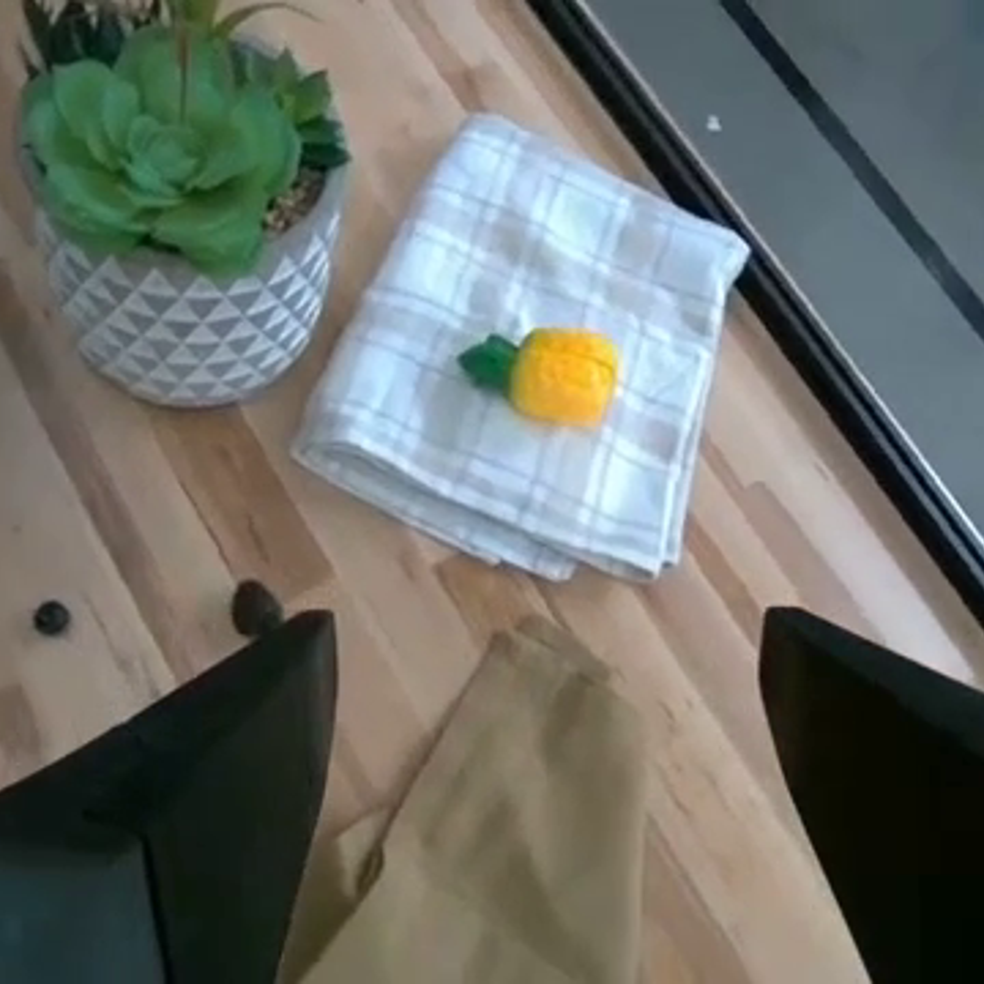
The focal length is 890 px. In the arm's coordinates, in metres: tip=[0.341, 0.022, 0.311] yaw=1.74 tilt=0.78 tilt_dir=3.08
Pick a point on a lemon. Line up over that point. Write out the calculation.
Lemon: pixel (561, 370)
Going straight down, the gripper lands at: (350, 800)
Offset right in the picture ≈ 0.089 m
Offset up in the picture ≈ 0.200 m
Picture right, in the arm's axes = (cos(yaw), sin(yaw)) = (cos(1.74), sin(1.74)) = (-0.168, 0.986)
Picture up, in the arm's axes = (-sin(yaw), cos(yaw)) = (-0.986, -0.168)
Move = offset right × picture right + offset up × picture up = 0.089 × (-0.168, 0.986) + 0.200 × (-0.986, -0.168) = (-0.212, 0.054) m
Target = tip + move = (0.341, 0.022) + (-0.212, 0.054) = (0.129, 0.076) m
Length of the move = √((-0.212)² + 0.054²) = 0.219 m
Lined up before the move (within 0.02 m)? 0.219 ≥ 0.02, so no
